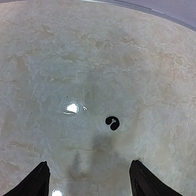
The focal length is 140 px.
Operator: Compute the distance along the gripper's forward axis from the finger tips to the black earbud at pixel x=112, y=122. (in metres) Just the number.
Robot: 0.147
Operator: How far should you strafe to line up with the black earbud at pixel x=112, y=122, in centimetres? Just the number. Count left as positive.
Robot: -4.5
